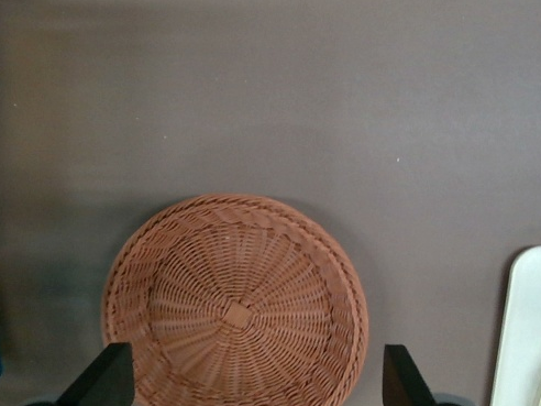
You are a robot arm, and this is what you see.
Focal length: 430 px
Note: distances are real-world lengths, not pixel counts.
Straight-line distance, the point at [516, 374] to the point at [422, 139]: 303 millimeters.
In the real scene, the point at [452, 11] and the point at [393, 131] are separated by 141 millimeters, point to point.
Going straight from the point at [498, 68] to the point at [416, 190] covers 158 millimeters.
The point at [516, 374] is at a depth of 487 millimeters.
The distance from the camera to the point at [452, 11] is 451 millimeters.
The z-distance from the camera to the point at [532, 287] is 473 millimeters.
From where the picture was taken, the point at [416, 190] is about 477 millimeters away.
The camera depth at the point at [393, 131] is 472 millimeters.
